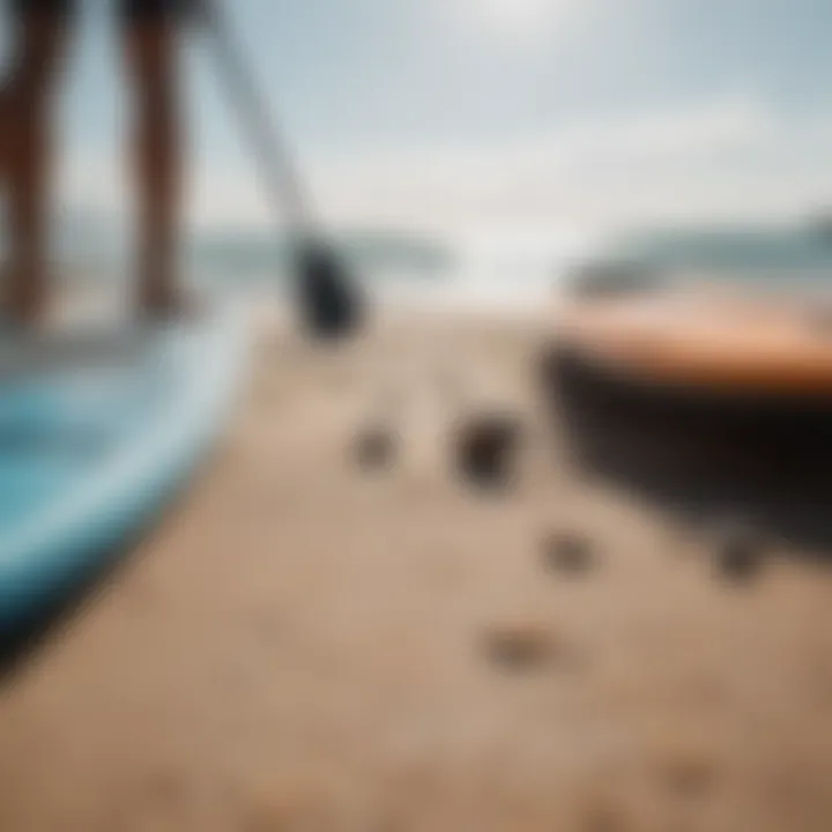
measured depth of the paddle blade ... 4.61 m
the point at [200, 691] distance to camera ... 2.47 m
line length the point at [32, 596] to the paddle blade at [328, 294] ... 2.39 m
depth reading for the point at [164, 118] ... 3.70 m
line length the point at [333, 634] to the point at [200, 691] ... 0.29 m
depth reading for the point at [32, 596] ... 2.37 m
